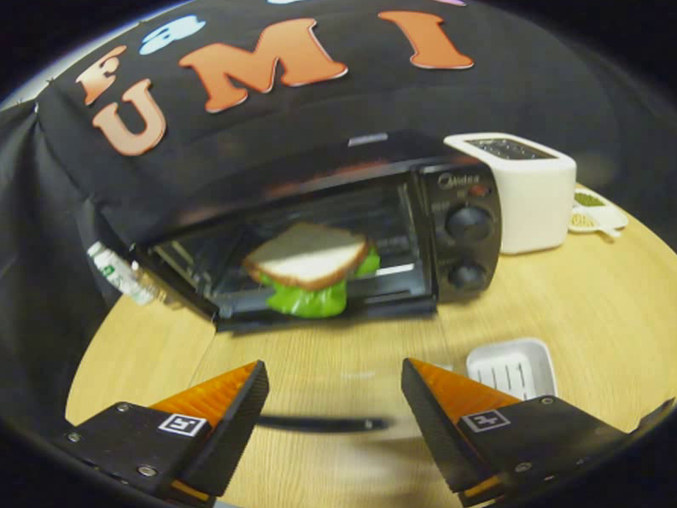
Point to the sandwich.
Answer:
(310,267)

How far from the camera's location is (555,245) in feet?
0.948

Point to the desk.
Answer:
(600, 318)

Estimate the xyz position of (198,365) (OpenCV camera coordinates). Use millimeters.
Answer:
(-195, 175, 324)

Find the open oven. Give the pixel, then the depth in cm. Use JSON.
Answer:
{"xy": [455, 224], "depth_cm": 19.6}

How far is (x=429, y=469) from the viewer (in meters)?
0.152

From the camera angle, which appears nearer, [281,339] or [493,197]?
[493,197]

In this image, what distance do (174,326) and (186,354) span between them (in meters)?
0.093

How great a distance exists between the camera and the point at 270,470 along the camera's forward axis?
18.1 cm

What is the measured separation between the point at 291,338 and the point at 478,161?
0.290 meters

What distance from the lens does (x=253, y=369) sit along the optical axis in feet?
0.431

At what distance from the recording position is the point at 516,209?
270 mm

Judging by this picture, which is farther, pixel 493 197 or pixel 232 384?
pixel 493 197

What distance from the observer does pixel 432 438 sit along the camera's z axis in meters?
0.083

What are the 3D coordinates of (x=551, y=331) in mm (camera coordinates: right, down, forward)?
(215, 85, 210)

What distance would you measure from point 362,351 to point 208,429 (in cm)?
22.3

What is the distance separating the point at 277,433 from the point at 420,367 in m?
0.195

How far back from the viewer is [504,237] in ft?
0.975

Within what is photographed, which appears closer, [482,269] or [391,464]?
[391,464]

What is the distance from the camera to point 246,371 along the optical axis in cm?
12.8
